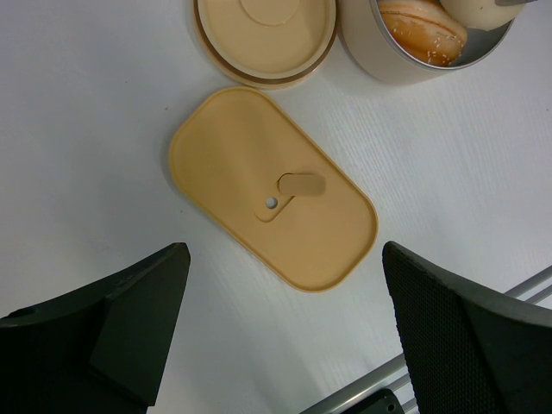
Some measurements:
Q: L/R offset to the food at [484, 15] from the tips? (in centimeters) A rough figure will do.
A: right: 13
Q: The round cream lid at [267, 43], left of the hand or right of it?
A: left
Q: How far ahead of the fingertips is the food at [484, 15], measured along the gripper's pointing direction? (in centimeters) A rough figure will do. Digits only.
A: 16
Q: how far in front of the tool tip is the round cream lid at [267, 43], along the approach
(in centimeters) A rough figure will do. Digits only.
A: 18
